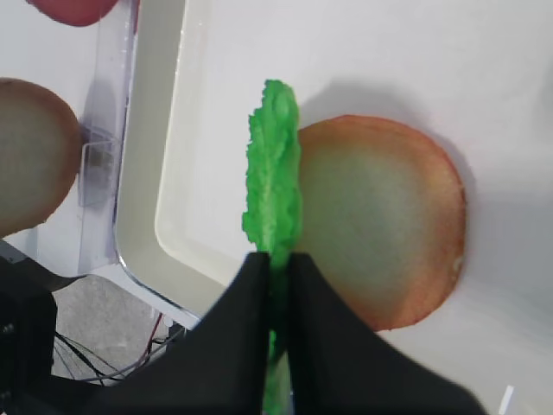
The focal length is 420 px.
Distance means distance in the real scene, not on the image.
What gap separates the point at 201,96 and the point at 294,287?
16.5 cm

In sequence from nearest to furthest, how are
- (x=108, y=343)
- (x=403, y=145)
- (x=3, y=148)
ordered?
(x=403, y=145) → (x=3, y=148) → (x=108, y=343)

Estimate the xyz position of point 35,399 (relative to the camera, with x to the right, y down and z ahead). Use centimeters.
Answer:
(-21.2, 17.9, 37.0)

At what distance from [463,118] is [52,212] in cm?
24.6

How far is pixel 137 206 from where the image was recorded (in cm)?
25.6

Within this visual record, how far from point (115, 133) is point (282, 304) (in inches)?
7.80

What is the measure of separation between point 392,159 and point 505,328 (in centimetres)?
8.8

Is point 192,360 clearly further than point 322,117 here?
No

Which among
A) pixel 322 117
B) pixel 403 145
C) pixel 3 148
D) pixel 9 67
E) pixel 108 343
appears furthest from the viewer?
pixel 108 343

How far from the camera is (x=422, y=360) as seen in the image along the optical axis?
0.667 feet

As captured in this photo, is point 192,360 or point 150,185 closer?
point 192,360

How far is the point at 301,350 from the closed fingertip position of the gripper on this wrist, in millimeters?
43

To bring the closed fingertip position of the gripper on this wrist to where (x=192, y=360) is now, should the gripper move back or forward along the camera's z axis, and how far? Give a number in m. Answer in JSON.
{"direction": "back", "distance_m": 0.055}

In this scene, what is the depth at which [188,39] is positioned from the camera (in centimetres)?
23.2

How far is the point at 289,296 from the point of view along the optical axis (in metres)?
0.104

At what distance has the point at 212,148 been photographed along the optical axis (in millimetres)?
239

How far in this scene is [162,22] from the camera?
0.222 m

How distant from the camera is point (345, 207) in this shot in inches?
7.32

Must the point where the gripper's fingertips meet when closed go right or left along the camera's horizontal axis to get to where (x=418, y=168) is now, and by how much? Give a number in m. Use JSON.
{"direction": "right", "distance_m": 0.056}

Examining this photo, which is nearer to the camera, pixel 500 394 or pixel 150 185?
pixel 500 394

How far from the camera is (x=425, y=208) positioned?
17.1 centimetres

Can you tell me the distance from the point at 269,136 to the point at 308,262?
0.134 ft

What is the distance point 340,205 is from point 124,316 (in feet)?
5.671

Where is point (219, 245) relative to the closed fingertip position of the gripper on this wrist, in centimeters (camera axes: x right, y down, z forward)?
(-3.5, 0.5, 12.8)

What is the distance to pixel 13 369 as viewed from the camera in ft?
1.179

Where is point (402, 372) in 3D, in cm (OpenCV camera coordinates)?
(1.8, 2.6, 6.3)

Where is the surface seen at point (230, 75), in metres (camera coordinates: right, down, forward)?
(-0.026, -0.063, 0.224)
